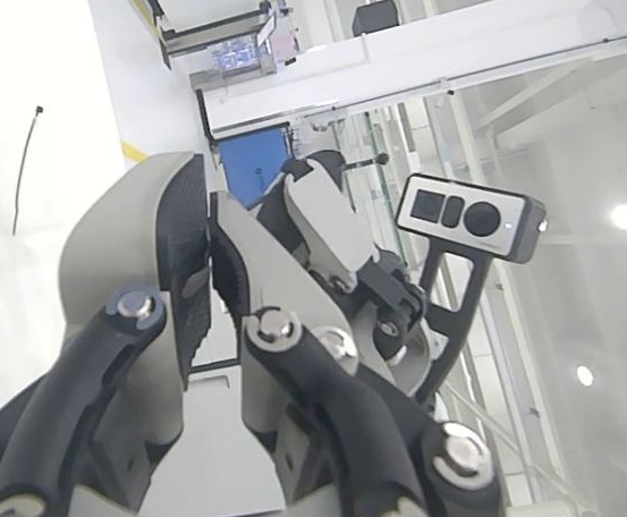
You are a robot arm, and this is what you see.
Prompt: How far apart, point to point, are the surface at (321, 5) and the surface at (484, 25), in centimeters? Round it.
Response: Best guess: 221 centimeters.

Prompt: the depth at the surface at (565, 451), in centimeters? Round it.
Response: 524 centimeters.

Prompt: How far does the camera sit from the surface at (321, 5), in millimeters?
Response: Somewhere near 4803 millimeters.

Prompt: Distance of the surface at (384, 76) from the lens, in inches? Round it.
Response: Close to 130 inches.

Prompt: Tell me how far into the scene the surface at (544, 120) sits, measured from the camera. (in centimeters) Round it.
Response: The depth is 421 centimeters.

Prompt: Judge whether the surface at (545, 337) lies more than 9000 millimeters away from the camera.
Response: No

